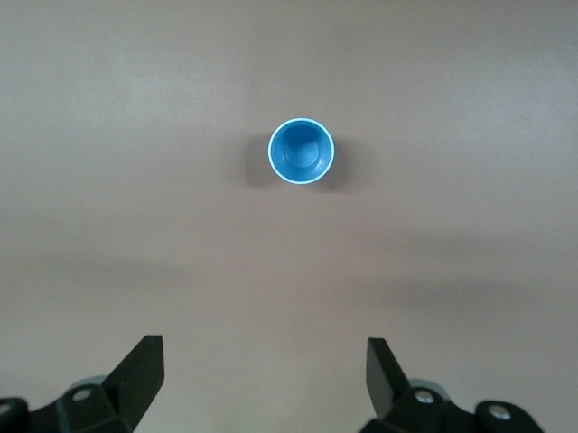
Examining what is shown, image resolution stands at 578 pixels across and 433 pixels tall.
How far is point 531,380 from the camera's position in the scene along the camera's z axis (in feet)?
1.871

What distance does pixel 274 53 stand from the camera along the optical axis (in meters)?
0.494

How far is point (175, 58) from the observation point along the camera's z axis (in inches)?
19.70

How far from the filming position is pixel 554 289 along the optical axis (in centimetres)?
54.1

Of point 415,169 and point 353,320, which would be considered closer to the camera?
point 415,169

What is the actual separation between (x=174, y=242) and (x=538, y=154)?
563 millimetres

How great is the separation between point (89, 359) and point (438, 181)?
0.646 metres

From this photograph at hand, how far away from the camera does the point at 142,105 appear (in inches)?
20.27

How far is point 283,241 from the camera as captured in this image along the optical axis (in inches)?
21.46

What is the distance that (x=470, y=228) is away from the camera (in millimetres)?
529

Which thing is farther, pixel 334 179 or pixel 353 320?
pixel 353 320

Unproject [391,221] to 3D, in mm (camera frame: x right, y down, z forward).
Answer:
(153, 5, 533)

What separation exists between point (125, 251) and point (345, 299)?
1.185ft

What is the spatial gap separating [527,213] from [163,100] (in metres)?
0.570

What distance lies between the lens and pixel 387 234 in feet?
1.760

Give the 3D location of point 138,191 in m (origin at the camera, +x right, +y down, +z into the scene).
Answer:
(-0.236, -0.041, 0.539)

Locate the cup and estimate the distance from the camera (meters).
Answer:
[301, 152], 0.515 meters
